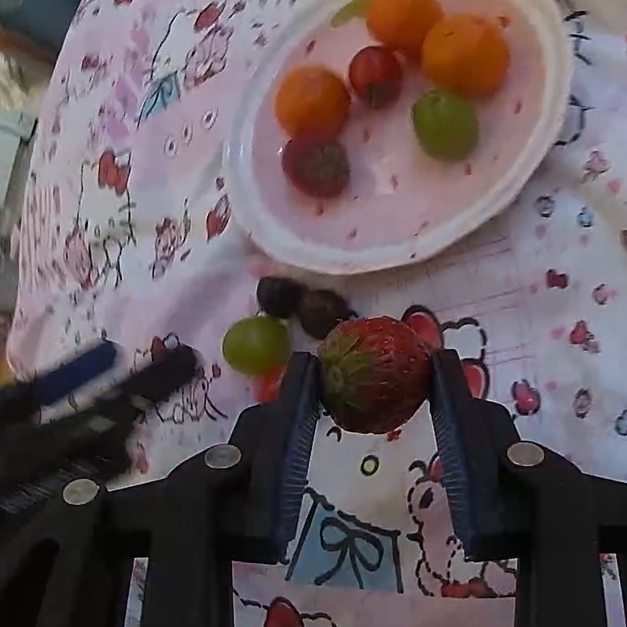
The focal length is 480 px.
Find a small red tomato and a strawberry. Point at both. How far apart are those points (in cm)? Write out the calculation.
Small red tomato: at (374, 67), depth ≈ 24.2 cm
Strawberry: at (374, 360), depth ≈ 10.9 cm
Offset in the image plane ≈ 11.9 cm
Depth offset = 24.2 - 10.9 = 13.3 cm
Distance = √(offset in the image plane² + depth offset²) = √(11.9² + 13.3²) = 17.8 cm
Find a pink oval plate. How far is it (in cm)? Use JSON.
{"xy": [408, 205], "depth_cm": 23.4}
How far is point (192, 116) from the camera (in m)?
0.32
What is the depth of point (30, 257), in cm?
38.6
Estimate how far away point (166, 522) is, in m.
0.06
